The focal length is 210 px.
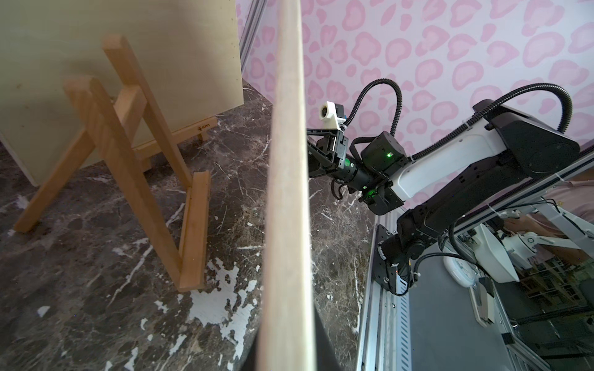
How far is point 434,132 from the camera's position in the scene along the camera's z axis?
2.279 ft

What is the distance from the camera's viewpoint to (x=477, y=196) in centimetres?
39.1

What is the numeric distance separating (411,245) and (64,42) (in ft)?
2.212

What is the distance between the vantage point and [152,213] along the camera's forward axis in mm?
209

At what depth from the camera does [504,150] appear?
1.102 feet

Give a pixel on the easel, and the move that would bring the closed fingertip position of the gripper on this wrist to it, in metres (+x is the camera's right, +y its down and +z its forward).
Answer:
(122, 167), offset (-0.136, -0.063, 0.073)

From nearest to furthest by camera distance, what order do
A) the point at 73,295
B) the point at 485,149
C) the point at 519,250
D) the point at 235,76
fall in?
the point at 73,295 < the point at 485,149 < the point at 235,76 < the point at 519,250

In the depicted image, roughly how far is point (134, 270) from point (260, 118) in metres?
0.527

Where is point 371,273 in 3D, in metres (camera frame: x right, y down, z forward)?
(0.207, 0.211, 0.529)

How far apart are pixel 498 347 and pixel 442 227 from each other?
1.539 feet

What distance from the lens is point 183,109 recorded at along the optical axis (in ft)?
1.376

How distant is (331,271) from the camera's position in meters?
0.468

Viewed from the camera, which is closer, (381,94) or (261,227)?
(261,227)

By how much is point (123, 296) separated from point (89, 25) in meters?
0.331

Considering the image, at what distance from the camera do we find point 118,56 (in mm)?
177

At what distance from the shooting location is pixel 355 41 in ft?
2.231

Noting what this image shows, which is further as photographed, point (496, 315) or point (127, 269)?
point (496, 315)

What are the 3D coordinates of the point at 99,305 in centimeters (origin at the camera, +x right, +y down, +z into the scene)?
(-23.8, 14.1, 25.8)
